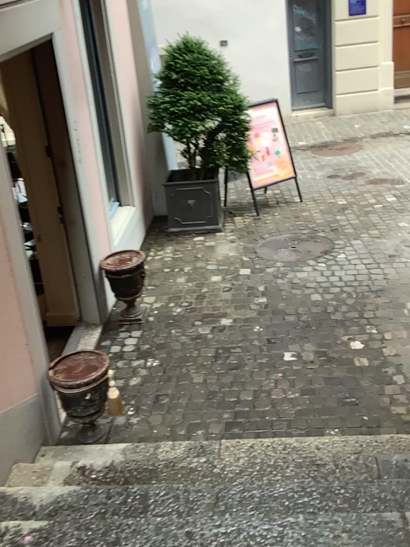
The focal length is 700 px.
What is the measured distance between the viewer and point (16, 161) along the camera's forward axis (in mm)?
4820

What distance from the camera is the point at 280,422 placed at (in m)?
4.02

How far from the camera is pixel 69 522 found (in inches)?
107

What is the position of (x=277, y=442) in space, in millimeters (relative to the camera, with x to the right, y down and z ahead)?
(369, 856, 3641)

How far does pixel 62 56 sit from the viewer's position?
4.58 meters

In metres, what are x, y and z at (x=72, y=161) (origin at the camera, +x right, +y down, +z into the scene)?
(-0.91, -0.77, 4.80)

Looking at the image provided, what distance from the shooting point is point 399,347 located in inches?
187

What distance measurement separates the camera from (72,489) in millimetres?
3113

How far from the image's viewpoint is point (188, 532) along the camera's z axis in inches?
101

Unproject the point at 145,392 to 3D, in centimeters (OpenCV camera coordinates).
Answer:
(-38, 75, 450)

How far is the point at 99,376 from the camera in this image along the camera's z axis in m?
4.16

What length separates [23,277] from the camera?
373 cm

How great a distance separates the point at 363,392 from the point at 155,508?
1.83 m
